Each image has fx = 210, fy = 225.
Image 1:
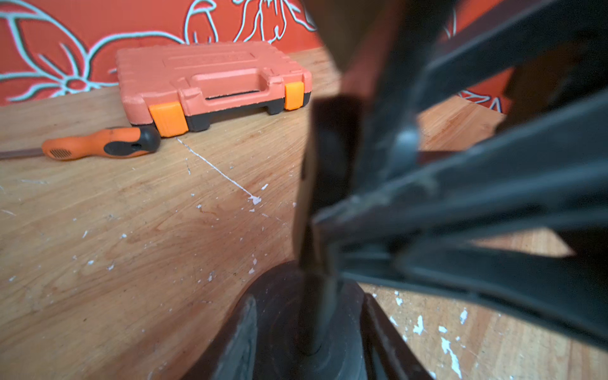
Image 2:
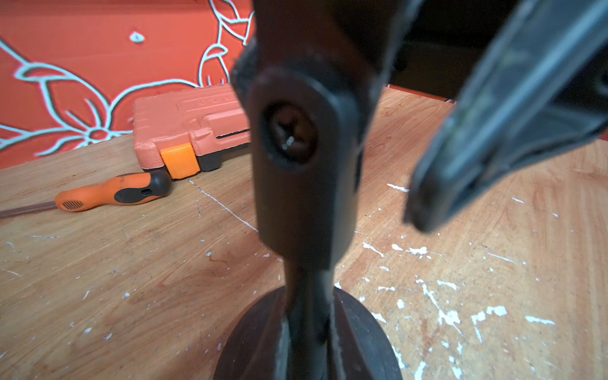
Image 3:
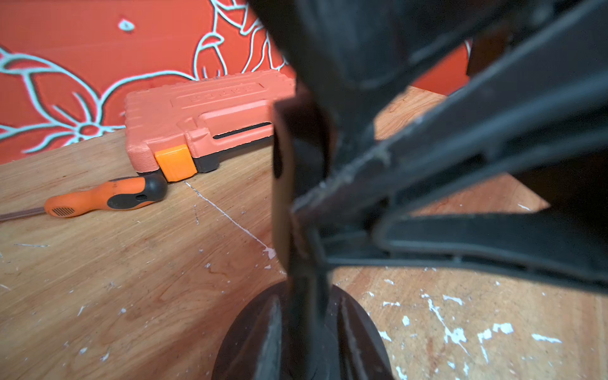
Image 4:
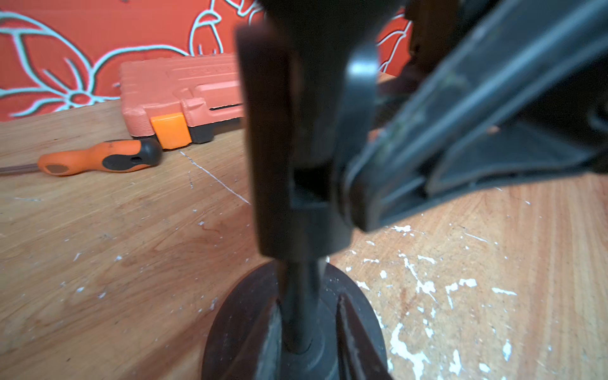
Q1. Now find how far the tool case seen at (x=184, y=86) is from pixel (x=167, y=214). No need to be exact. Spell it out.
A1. eighteen centimetres

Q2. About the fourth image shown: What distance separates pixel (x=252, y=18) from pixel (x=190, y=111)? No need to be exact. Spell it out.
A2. thirty-eight centimetres

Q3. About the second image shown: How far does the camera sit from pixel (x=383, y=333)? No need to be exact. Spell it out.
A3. fourteen centimetres

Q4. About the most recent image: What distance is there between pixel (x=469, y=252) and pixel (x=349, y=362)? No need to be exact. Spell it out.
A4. twenty centimetres

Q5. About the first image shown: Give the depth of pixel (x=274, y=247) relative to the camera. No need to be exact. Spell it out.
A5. twenty centimetres

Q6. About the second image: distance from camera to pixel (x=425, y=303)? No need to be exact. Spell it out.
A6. seventeen centimetres

